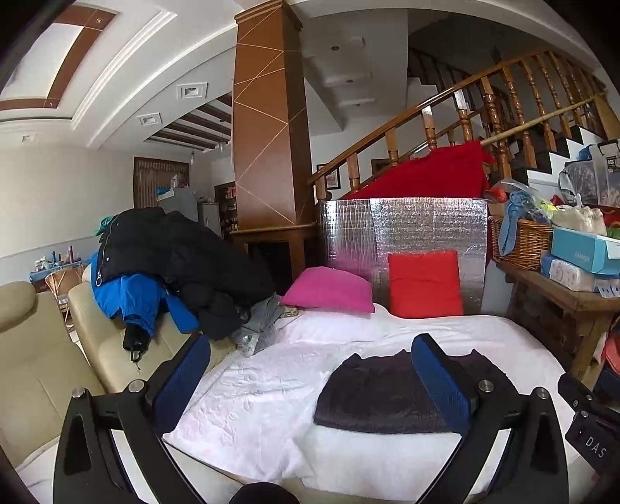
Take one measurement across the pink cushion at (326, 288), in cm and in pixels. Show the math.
Real size: about 36.4 cm
Edge pixels: (291, 285), (372, 293)
Size in the image = sqrt((372 - 291)^2 + (293 - 285)^2) = 81 px
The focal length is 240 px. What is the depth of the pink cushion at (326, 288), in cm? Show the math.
Distance = focal length * real size / size in the image = 240 * 36.4 / 81 = 107.9 cm
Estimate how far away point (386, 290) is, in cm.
136.4
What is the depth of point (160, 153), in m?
3.66
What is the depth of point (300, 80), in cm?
136.5
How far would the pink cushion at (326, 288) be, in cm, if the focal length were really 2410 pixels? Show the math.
Distance = focal length * real size / size in the image = 2410 * 36.4 / 81 = 1083.0 cm
